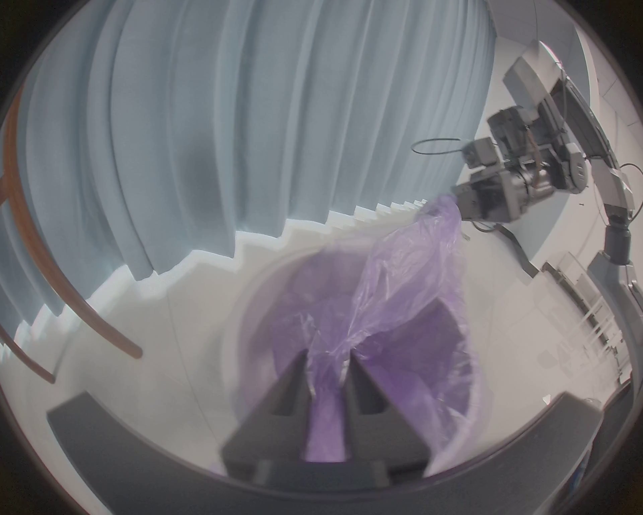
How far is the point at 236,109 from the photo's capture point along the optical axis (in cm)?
33.3

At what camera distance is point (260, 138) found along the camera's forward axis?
38.7cm

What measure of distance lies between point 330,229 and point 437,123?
3.573ft

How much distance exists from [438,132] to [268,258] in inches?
54.84

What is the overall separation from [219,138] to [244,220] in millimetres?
301

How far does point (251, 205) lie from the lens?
0.514 metres

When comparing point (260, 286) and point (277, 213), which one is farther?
point (277, 213)

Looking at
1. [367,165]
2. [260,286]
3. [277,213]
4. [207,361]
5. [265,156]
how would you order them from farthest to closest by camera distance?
[367,165] → [277,213] → [265,156] → [207,361] → [260,286]

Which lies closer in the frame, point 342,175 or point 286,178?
point 286,178

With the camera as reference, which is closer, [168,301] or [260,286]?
[260,286]

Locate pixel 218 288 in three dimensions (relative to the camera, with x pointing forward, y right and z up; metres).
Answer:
(0.413, -0.270, -0.080)

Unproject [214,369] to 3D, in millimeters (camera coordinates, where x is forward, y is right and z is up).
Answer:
(266, -204, -216)

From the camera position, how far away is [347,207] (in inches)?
30.48

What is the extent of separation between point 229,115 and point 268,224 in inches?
13.38

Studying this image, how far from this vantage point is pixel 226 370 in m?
0.092

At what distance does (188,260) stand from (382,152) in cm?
90.2

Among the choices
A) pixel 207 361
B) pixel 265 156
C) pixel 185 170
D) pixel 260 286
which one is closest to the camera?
pixel 260 286

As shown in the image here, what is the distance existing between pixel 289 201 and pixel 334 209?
23.9 centimetres

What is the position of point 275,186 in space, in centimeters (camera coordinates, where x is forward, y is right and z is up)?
(47.1, -13.1, 20.6)

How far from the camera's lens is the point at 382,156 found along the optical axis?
731 mm

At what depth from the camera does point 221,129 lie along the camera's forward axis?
269 millimetres

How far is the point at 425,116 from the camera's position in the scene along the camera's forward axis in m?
0.718

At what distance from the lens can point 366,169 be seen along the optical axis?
2.183 ft
